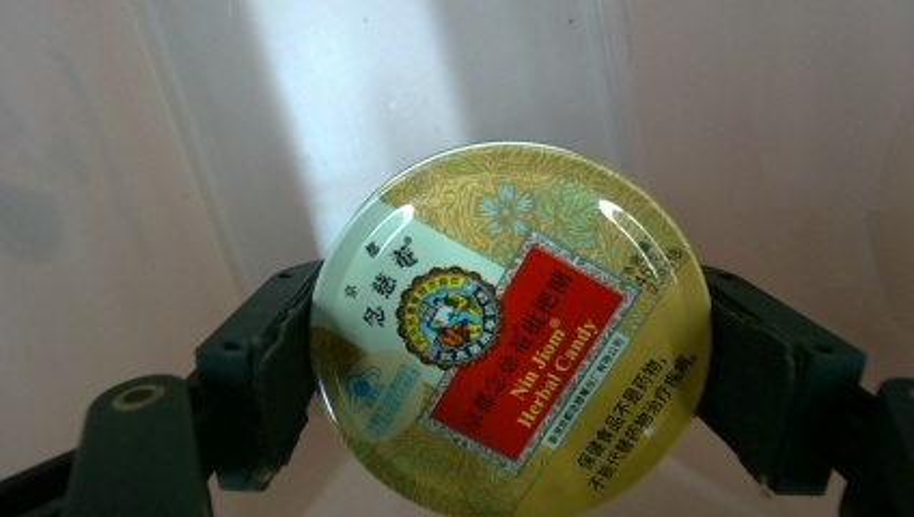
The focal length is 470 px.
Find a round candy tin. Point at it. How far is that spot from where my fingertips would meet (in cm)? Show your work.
Where the fingertips would meet: pixel (493, 285), depth ≈ 11.2 cm
Round candy tin: pixel (511, 319), depth ≈ 7.1 cm
Forward = object depth − fingertip depth = 7.1 − 11.2 = -4.1 cm
Right of the fingertips ≈ 0.0 cm
Down from the fingertips ≈ 0.3 cm
Straight-line distance = √(forward² + right² + down²) = √((-4.1)² + 0.0² + 0.3²) = 4.1 cm
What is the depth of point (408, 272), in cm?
7.1
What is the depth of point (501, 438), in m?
0.075
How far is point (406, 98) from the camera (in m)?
0.153
